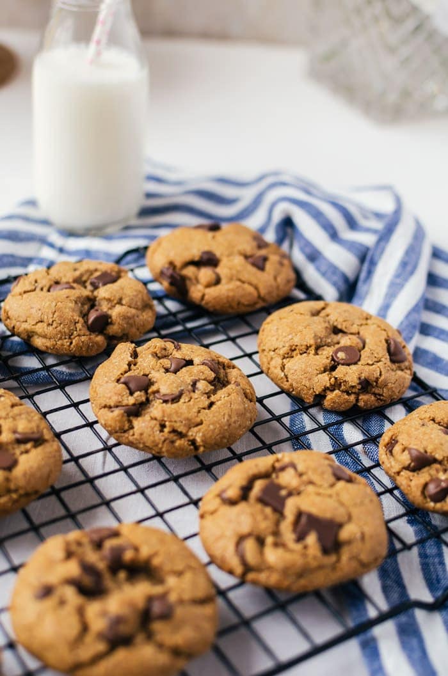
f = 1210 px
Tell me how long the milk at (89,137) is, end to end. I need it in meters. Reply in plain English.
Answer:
Probably 0.106 m.
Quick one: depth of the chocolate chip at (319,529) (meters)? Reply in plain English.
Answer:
It's about 0.481 m away.
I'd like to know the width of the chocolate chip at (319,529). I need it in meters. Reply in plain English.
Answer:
I'd estimate 0.017 m.
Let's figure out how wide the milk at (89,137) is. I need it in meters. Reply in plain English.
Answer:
Approximately 0.063 m.
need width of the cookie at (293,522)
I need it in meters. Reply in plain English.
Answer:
My estimate is 0.075 m.
